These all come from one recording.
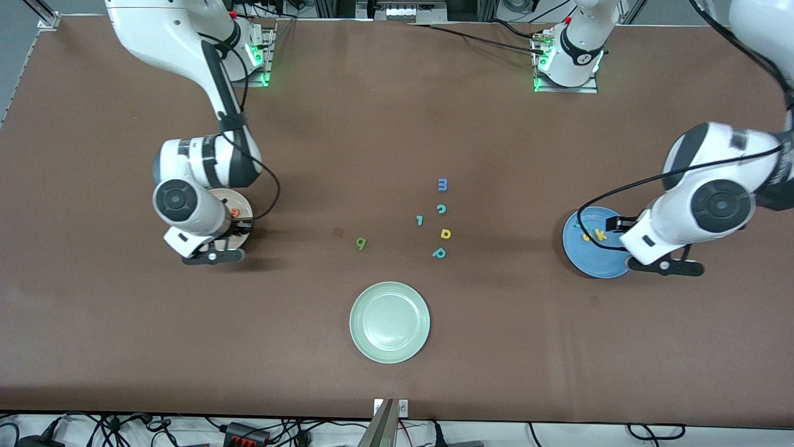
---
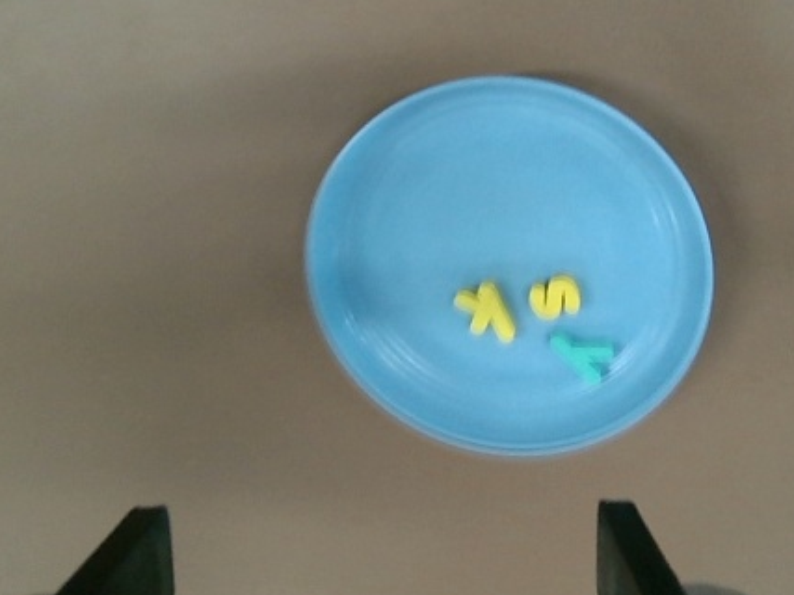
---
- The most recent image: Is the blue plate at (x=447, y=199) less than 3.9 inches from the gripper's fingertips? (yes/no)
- no
